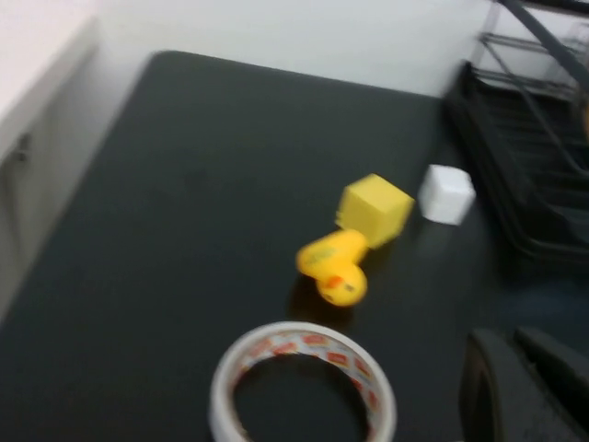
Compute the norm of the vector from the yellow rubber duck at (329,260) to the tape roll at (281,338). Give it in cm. 6.8 cm
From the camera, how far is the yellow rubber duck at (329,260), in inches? 14.7 in
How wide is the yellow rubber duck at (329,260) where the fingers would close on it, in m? 0.042 m
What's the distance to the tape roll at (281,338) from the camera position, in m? 0.334 m
